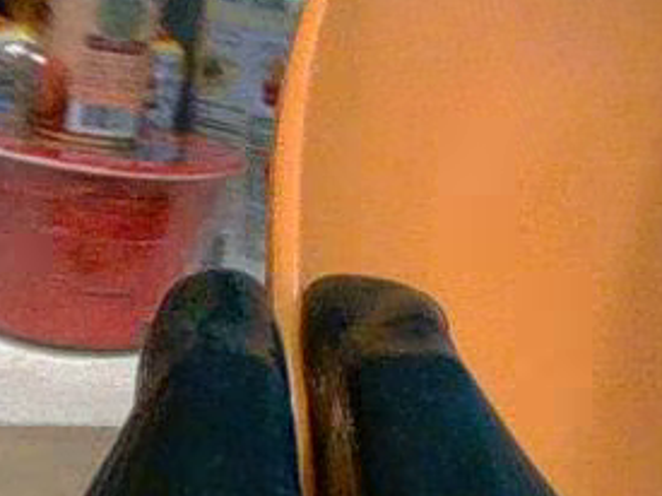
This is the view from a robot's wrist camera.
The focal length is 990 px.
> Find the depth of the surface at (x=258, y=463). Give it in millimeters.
around 67 mm
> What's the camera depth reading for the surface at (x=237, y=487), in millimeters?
around 64 mm
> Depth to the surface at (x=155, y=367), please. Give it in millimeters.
around 80 mm
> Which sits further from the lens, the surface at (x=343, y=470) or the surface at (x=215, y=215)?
the surface at (x=215, y=215)
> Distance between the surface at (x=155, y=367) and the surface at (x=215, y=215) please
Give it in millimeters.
around 341 mm
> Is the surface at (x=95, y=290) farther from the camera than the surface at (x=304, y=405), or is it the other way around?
the surface at (x=95, y=290)
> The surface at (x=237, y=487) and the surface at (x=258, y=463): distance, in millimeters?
around 3 mm
